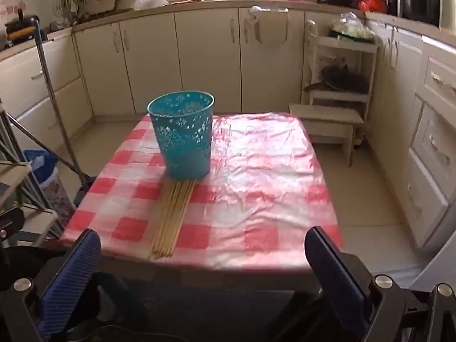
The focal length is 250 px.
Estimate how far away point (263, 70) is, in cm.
136.9
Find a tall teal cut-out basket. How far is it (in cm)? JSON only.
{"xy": [181, 116], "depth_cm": 41.0}
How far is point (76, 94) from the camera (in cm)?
156.8
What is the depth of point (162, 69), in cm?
148.1
